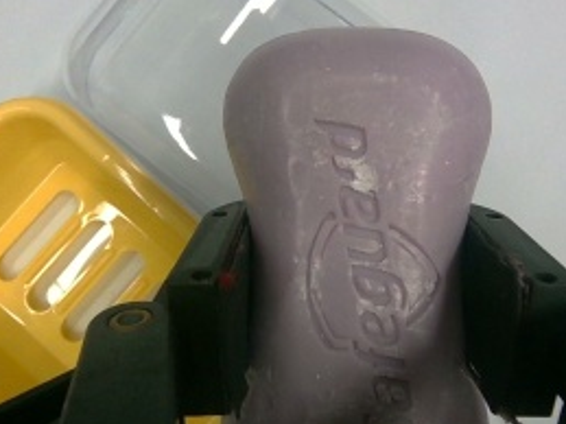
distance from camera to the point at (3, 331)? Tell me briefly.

I'd estimate 182 millimeters.

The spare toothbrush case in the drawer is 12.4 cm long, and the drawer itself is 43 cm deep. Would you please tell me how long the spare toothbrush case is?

The spare toothbrush case is 12.4 cm long.

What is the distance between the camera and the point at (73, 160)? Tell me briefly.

The depth is 183 millimeters.

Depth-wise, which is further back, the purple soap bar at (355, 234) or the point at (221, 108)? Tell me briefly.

The point at (221, 108) is more distant.

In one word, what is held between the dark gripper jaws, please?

Soap

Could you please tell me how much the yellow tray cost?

Sorry, the photo can't show that.

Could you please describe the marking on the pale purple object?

It has lettering reading "afeguard", with a shield-like outline around part of it.

